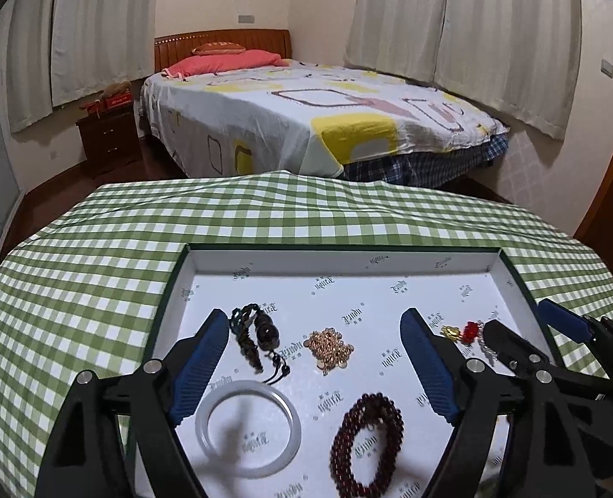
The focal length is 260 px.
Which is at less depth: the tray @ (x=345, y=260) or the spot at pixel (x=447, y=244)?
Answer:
The tray @ (x=345, y=260)
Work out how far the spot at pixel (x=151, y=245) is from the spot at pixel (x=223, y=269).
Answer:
Around 106 mm
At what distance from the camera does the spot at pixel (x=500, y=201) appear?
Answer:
Around 1319 mm
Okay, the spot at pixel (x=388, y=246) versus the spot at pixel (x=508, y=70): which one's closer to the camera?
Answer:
The spot at pixel (x=388, y=246)
